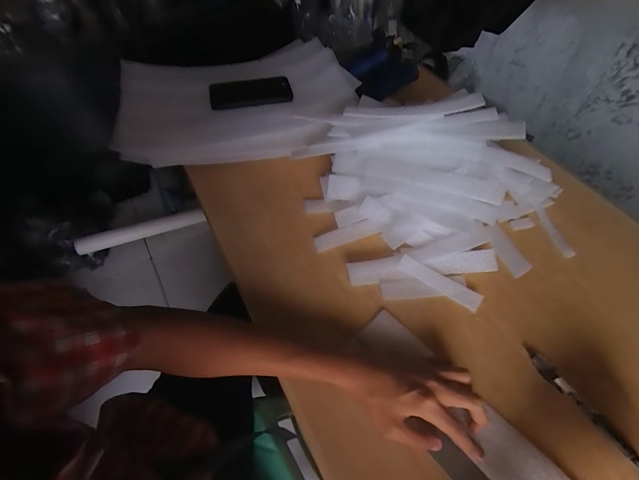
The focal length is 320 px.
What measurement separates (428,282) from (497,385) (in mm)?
142

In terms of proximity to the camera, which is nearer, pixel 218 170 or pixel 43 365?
pixel 43 365

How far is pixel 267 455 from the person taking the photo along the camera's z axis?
1.722ft

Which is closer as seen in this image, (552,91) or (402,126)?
(402,126)

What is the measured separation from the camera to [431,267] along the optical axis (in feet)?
1.45

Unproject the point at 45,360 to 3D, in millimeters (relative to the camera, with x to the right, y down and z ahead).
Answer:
(-202, 89, 236)

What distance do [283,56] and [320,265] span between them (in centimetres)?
48.3

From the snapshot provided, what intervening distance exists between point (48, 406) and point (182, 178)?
54.70 inches

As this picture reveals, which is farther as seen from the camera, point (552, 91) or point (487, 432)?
point (552, 91)

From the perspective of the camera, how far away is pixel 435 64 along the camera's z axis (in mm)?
1387

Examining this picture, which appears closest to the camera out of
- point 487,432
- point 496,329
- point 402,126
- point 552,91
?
point 487,432

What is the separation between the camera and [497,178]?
19.01 inches

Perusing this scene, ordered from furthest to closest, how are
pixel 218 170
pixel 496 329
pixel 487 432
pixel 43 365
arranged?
pixel 218 170, pixel 496 329, pixel 487 432, pixel 43 365

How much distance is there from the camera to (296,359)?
353 millimetres

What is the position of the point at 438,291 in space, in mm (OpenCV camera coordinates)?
(160, 69, 431)

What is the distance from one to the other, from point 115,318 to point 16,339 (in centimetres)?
8.0

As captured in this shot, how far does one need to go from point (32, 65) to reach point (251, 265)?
1.04m

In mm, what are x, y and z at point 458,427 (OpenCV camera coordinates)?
(139, 188, 322)

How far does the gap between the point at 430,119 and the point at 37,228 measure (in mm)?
1384

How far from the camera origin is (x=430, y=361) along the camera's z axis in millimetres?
363

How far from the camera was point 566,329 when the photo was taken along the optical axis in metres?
0.41

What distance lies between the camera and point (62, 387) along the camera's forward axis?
242 mm

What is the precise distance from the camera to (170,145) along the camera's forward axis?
1.736ft
